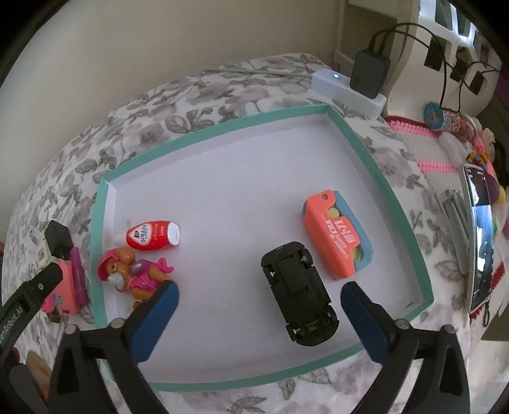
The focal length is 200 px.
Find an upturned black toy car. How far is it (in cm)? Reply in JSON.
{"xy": [299, 291], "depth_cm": 12.2}
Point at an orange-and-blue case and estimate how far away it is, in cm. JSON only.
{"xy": [337, 233], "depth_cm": 13.7}
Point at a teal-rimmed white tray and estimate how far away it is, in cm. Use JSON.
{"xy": [379, 178], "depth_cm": 15.4}
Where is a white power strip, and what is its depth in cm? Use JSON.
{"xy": [347, 92], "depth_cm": 21.0}
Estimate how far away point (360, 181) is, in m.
0.177
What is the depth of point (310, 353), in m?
0.126
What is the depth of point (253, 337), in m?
0.136
